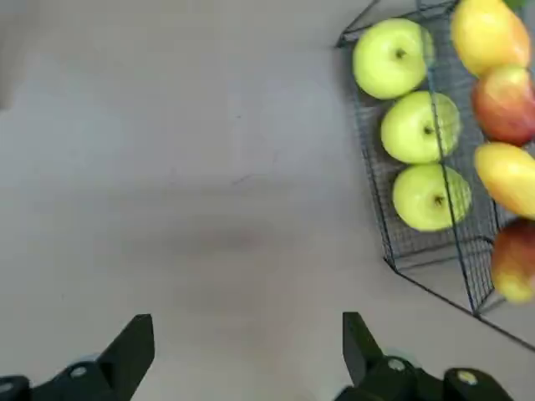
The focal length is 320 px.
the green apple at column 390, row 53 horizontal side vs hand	right
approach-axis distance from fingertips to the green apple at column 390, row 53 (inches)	12.5
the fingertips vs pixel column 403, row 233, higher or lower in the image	lower
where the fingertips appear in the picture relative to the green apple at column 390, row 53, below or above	below
